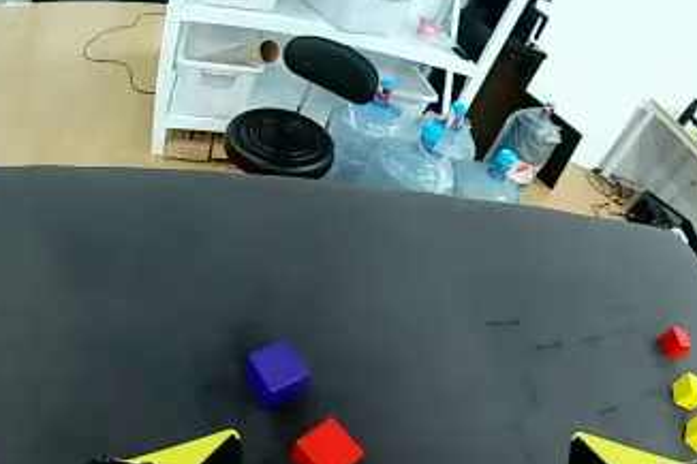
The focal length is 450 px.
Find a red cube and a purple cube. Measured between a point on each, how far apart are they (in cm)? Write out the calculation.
Red cube: at (328, 452), depth: about 24.8 cm
Purple cube: at (276, 373), depth: about 26.9 cm
Difference in the image plane: about 5.5 cm
Depth difference = 26.9 - 24.8 = 2.1 cm
Distance = sqrt(difference in the image plane^2 + depth difference^2) = sqrt(5.5^2 + 2.1^2) = 5.9 cm
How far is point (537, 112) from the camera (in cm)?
200.6
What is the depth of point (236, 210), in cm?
38.3
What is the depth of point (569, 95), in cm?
232.8
